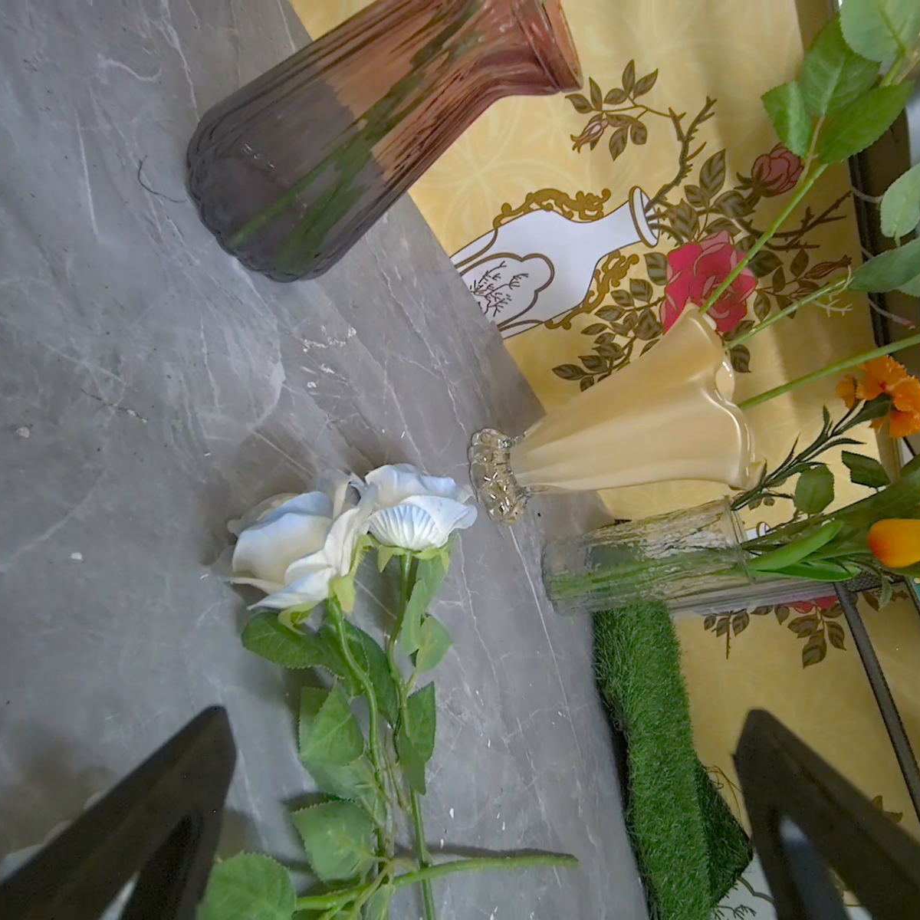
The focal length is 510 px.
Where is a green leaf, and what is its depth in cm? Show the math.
Pixel: (337, 829)
Edges: (325, 802), (355, 877)
Apparent size = √((355 - 325)² + (877 - 802)²) = 81 px
Actual size ≈ 3.7 cm
Distance = focal length × actual size / apparent size = 510 × 3.7 / 81 = 23.3 cm
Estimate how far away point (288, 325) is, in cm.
33.8
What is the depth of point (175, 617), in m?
0.23
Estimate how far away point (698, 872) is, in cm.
63.0
